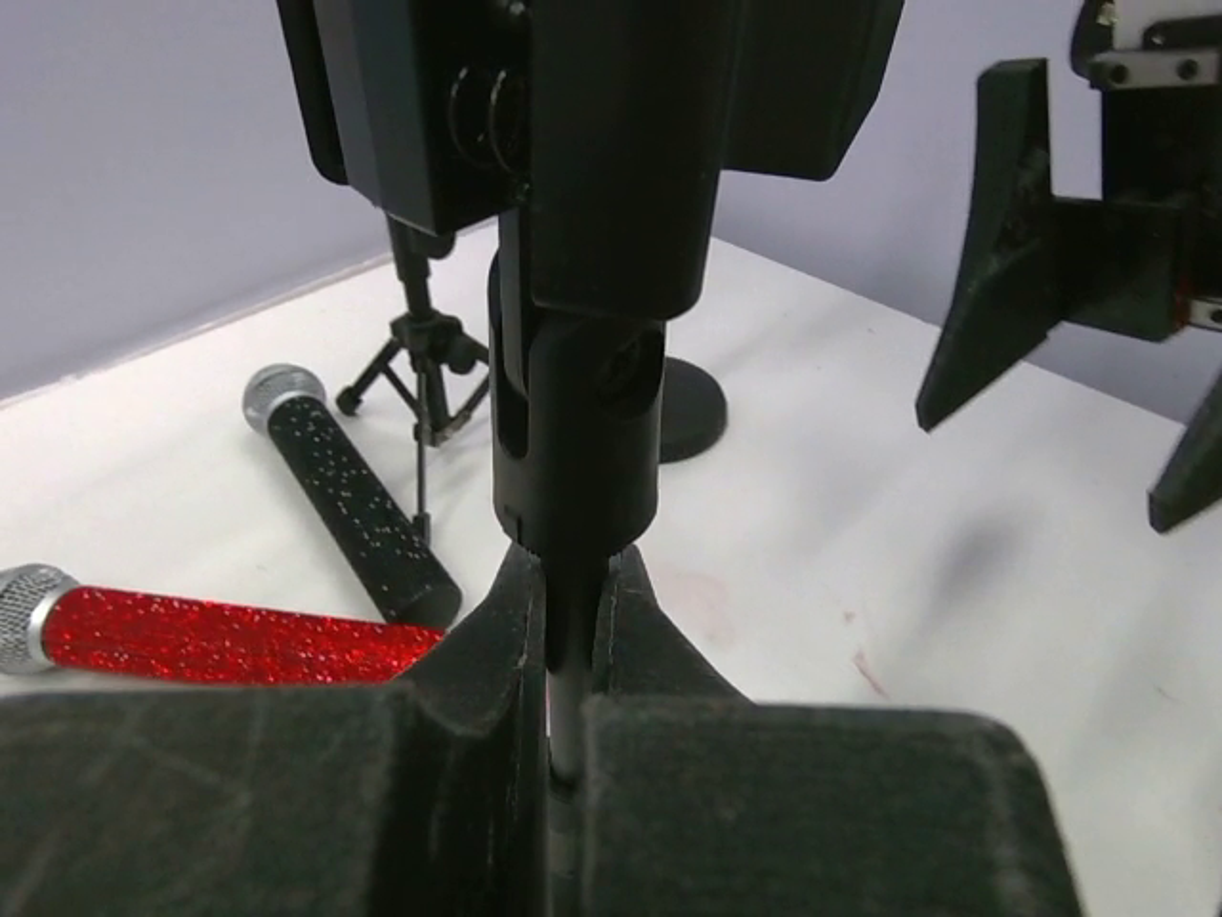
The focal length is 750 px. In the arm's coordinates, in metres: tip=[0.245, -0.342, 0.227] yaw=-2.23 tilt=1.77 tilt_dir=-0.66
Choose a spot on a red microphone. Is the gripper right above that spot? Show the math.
Red microphone: at (62, 621)
Where the gripper would land: below the image
Gap right in the image ≈ -0.243 m
Gap up in the image ≈ 0.116 m
Image right, in the arm's axes = (cos(yaw), sin(yaw)) = (cos(-2.23), sin(-2.23)) = (-0.612, -0.790)
Image up, in the arm's axes = (-sin(yaw), cos(yaw)) = (0.790, -0.612)
Move = gap right · image right + gap up · image up = -0.243 · (-0.612, -0.790) + 0.116 · (0.790, -0.612) = (0.240, 0.121) m
New position = tip + move = (0.245, -0.342) + (0.240, 0.121) = (0.485, -0.221) m
Distance to move = √(0.240² + 0.121²) = 0.269 m
Lined up (within 0.02 m)? 0.269 ≥ 0.02, so no
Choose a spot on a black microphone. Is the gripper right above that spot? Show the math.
Black microphone: at (396, 568)
Where the gripper would land: below the image
Gap right in the image ≈ -0.100 m
Gap up in the image ≈ 0.157 m
Image right, in the arm's axes = (cos(yaw), sin(yaw)) = (cos(-2.23), sin(-2.23)) = (-0.612, -0.790)
Image up, in the arm's axes = (-sin(yaw), cos(yaw)) = (0.790, -0.612)
Move = gap right · image right + gap up · image up = -0.100 · (-0.612, -0.790) + 0.157 · (0.790, -0.612) = (0.185, -0.017) m
New position = tip + move = (0.245, -0.342) + (0.185, -0.017) = (0.430, -0.359) m
Distance to move = √(0.185² + (-0.017)²) = 0.186 m
Lined up (within 0.02 m)? 0.186 ≥ 0.02, so no
